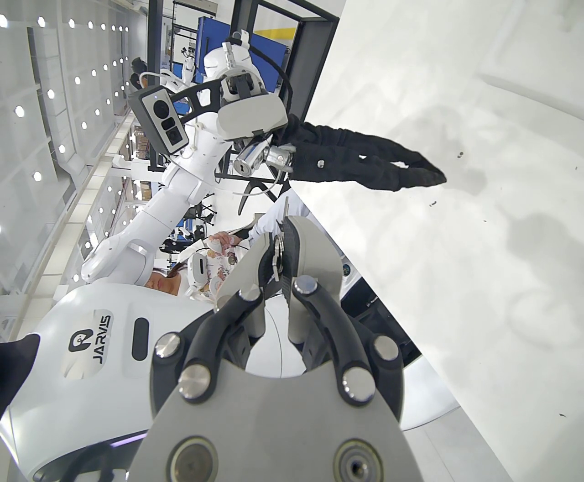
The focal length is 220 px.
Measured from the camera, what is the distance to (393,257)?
0.423 meters

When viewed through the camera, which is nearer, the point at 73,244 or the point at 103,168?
the point at 73,244

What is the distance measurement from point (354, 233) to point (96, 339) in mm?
505

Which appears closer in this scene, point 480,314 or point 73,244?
point 480,314

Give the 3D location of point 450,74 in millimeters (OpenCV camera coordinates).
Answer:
(273, -255, 323)

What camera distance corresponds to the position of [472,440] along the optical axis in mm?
720

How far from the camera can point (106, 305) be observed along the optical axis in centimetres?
33.3

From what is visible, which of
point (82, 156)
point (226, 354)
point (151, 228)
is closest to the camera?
point (226, 354)

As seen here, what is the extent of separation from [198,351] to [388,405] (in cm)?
5.5

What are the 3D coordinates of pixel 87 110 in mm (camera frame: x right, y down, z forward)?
(-4436, -2760, 4633)

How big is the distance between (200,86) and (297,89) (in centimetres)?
102.0

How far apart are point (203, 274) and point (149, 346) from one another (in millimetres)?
581

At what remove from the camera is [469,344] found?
303 millimetres

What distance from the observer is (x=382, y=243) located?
444 millimetres

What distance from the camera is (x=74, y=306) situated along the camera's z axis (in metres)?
0.317

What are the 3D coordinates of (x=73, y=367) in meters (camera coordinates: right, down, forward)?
(-0.266, 0.173, 0.254)

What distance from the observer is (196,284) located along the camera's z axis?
861 millimetres

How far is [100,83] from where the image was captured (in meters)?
4.833

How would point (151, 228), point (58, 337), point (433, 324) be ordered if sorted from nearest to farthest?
1. point (58, 337)
2. point (433, 324)
3. point (151, 228)

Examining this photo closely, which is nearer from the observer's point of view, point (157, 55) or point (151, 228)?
point (151, 228)

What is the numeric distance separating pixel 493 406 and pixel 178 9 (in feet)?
20.916

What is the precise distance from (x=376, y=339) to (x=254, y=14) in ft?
3.615

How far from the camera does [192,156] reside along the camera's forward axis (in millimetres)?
426
